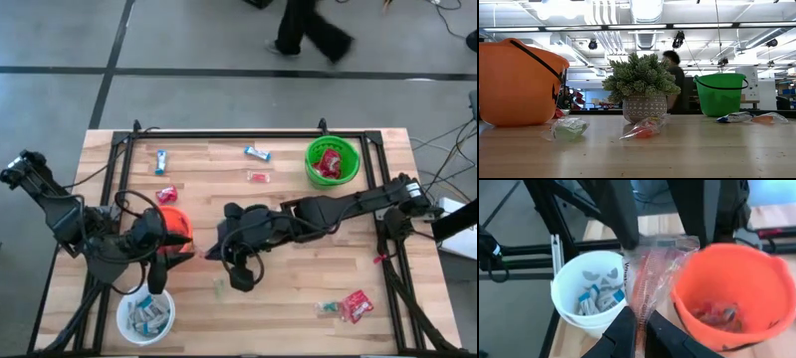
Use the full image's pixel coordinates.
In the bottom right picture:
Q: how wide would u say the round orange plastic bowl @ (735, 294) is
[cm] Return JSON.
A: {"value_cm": 16.8}
